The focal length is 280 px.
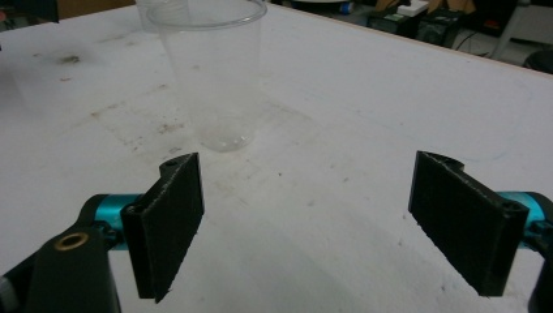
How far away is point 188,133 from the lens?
22.9cm

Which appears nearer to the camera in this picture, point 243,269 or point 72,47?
point 243,269

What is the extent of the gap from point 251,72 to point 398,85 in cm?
17.9

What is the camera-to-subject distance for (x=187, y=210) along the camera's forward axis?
0.086 meters

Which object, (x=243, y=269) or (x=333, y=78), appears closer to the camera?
(x=243, y=269)

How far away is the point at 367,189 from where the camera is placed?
186mm

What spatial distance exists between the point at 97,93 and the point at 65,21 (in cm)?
27.5

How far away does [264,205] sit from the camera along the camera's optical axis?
0.176 meters

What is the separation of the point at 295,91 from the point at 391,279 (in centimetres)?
19.0

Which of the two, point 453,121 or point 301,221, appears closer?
point 301,221

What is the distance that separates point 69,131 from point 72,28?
29.4cm

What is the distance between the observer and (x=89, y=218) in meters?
0.071

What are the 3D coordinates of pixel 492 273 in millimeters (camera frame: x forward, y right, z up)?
(66, 51, -28)

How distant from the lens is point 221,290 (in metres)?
0.138

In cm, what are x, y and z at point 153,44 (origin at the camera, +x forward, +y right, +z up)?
(37.1, -16.2, 14.6)

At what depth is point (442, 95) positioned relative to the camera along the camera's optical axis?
0.275 m

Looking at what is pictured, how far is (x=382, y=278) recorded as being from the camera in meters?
0.142
